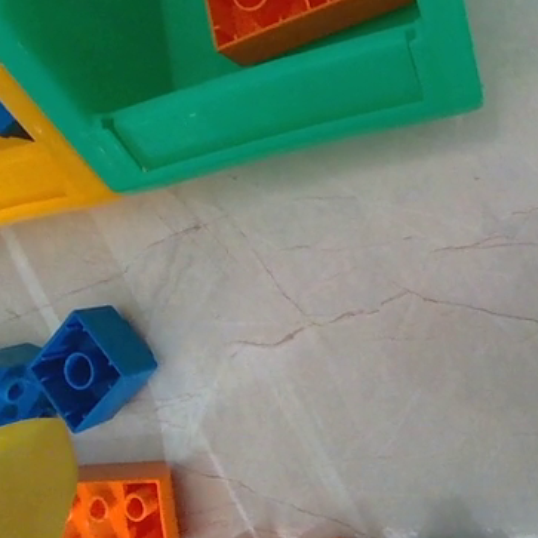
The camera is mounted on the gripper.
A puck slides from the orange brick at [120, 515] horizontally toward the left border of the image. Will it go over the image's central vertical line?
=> No.
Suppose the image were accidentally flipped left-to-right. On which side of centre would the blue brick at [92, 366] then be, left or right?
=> Right.
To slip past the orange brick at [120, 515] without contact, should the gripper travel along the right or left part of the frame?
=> Right.
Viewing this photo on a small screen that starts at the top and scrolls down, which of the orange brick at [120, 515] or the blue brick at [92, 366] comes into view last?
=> The orange brick.
